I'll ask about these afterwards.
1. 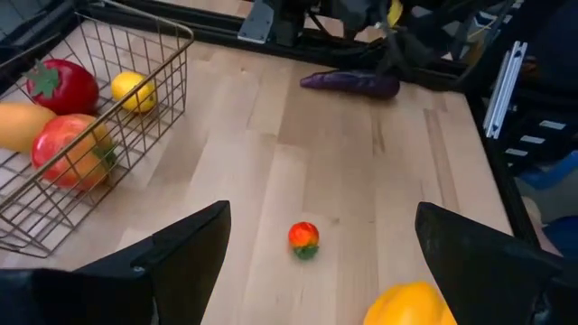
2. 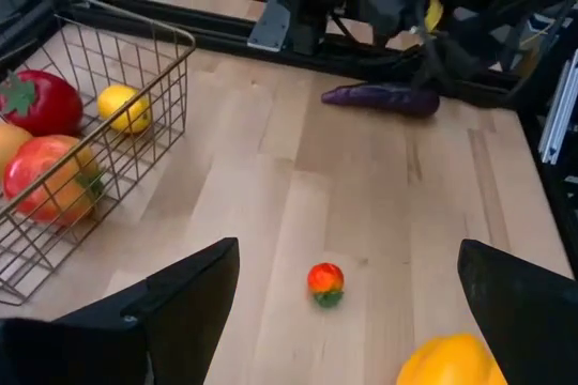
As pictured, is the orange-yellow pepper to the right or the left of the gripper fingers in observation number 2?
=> Right.
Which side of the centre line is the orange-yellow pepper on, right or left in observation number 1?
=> Right.
